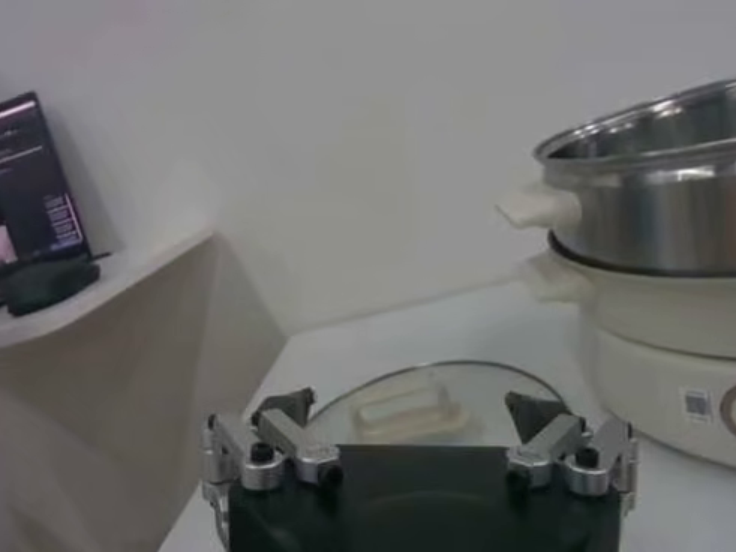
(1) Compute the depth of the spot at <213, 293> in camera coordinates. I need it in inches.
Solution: 32.2 inches.
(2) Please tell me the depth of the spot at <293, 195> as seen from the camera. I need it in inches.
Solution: 29.1 inches.
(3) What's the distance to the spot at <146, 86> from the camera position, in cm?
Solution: 71.6 centimetres.
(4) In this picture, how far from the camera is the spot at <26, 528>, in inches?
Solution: 41.9 inches.
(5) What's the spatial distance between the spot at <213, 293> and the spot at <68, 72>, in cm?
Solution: 37.8 centimetres.
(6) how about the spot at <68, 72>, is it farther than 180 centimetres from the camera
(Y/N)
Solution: N.
